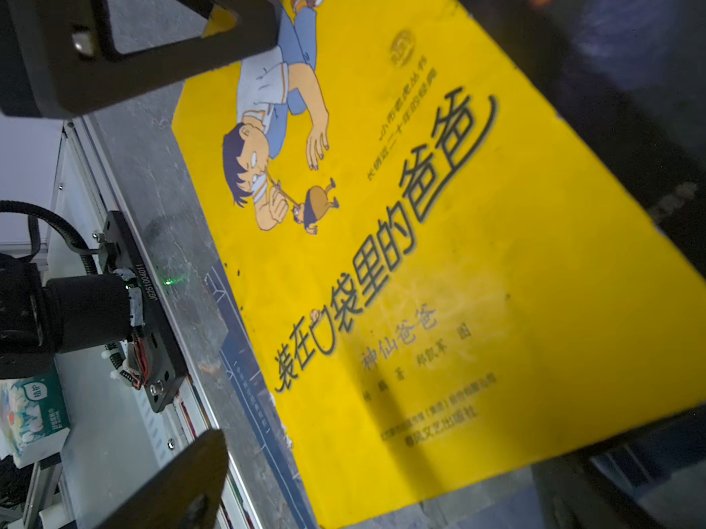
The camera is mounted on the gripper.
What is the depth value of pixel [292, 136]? 13.9cm
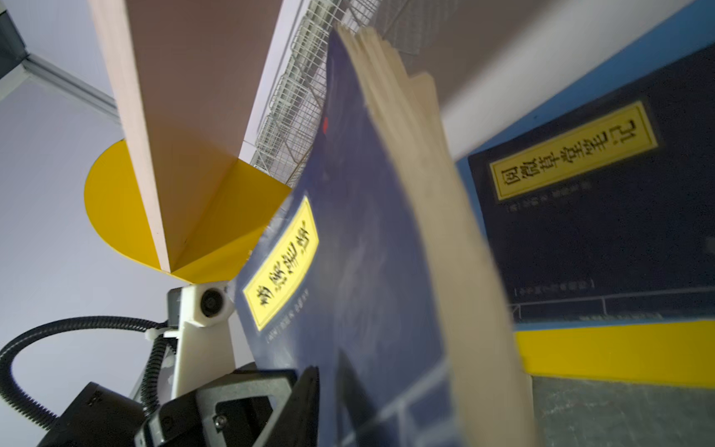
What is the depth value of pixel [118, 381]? 58.3cm
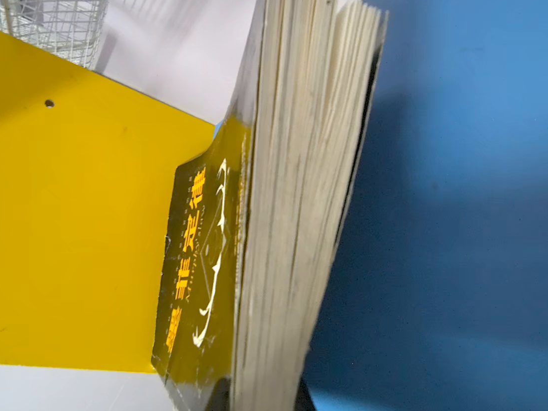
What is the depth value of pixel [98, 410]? 52.5cm
